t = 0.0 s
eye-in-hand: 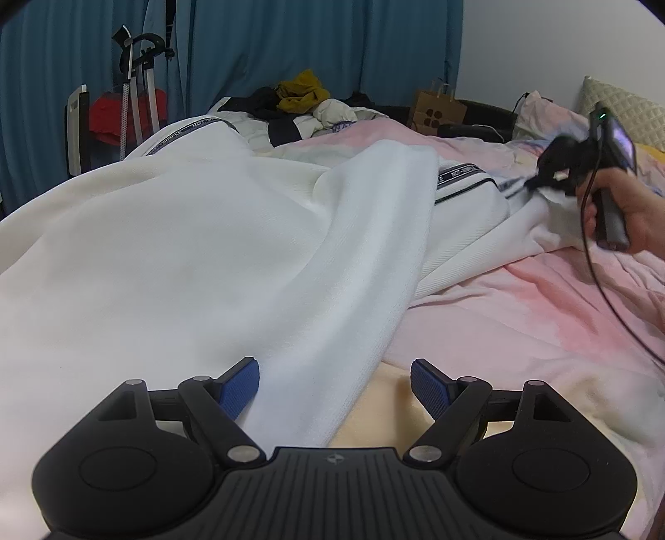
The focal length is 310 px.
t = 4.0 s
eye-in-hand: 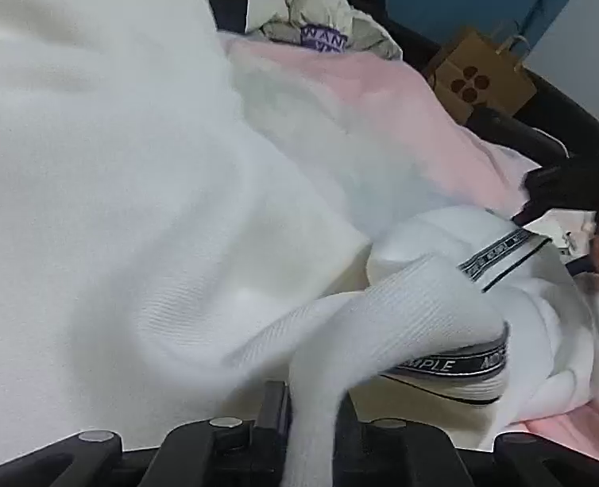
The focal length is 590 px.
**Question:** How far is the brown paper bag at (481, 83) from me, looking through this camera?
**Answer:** Roughly 71.8 in.

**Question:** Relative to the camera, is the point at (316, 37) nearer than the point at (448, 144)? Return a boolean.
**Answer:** false

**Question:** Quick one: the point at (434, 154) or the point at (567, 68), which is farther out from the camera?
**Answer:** Farther: the point at (567, 68)

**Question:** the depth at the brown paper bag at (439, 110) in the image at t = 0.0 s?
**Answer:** About 59.5 in from the camera.

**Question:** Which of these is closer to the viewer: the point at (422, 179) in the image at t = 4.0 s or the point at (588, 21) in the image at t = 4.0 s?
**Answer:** That's the point at (422, 179) in the image at t = 4.0 s.

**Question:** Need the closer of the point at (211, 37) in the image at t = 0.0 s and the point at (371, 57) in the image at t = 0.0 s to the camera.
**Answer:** The point at (211, 37) in the image at t = 0.0 s.

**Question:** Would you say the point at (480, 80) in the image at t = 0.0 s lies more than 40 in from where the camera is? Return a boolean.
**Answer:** true

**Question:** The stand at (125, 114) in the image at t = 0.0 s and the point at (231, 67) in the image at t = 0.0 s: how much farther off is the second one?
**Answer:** It's 10.4 in deeper.

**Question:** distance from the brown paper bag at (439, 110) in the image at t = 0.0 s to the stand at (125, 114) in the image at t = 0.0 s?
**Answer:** I get 63.7 in.

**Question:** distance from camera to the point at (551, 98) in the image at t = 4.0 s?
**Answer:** Close to 71.7 in.

